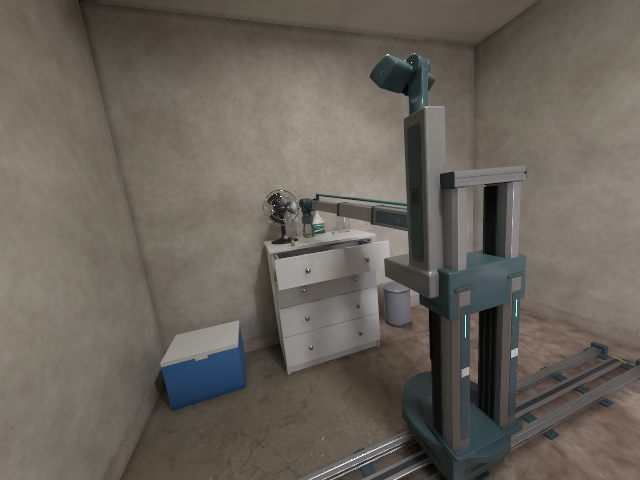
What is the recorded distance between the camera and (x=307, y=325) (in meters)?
1.684

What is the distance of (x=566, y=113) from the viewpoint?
5.772ft

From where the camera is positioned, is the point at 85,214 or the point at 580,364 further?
the point at 580,364

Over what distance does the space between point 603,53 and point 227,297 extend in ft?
10.489

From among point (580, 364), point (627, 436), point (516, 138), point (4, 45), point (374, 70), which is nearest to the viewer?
point (374, 70)

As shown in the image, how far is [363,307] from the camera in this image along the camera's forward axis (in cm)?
180.8

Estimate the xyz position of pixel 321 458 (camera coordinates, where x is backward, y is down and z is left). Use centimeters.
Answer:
(-113.3, 107.1, -0.7)

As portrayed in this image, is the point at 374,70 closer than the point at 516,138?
Yes

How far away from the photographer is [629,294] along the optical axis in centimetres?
159.4

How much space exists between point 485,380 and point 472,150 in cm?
236.9

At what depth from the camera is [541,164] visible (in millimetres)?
1952

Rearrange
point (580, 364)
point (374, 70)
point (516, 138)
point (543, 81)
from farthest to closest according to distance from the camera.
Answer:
1. point (516, 138)
2. point (543, 81)
3. point (580, 364)
4. point (374, 70)

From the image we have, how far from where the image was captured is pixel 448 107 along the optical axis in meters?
2.330

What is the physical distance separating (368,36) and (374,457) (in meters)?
2.925

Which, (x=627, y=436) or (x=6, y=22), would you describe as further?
(x=627, y=436)

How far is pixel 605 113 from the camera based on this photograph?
1.576 meters

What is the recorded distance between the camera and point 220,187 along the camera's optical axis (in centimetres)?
180.1

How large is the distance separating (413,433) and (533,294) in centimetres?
187.6

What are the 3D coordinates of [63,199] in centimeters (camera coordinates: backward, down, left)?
(-106.6, -18.7, 118.3)

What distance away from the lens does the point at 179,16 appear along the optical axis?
158.6 centimetres

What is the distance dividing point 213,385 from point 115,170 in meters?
1.585

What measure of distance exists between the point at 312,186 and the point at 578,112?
204.4 cm

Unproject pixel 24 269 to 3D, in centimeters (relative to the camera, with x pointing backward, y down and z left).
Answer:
(-83.6, 10.7, 106.9)
